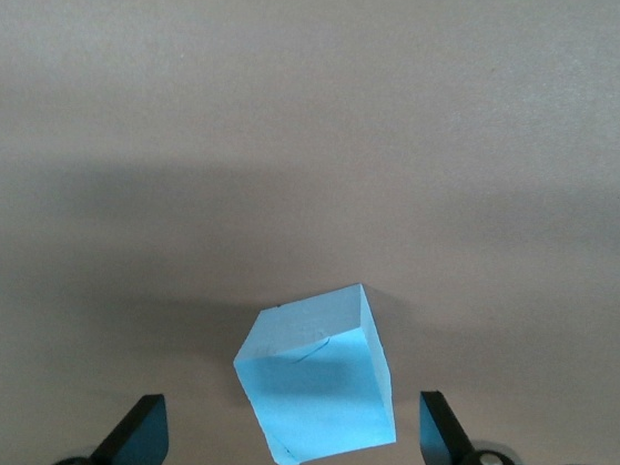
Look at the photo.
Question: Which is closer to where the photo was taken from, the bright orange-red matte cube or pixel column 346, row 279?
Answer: I'd need a view that shows the bright orange-red matte cube, and this one doesn't.

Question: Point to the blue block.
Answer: column 317, row 390

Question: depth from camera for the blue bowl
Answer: I'd need a view that shows the blue bowl, and this one doesn't.

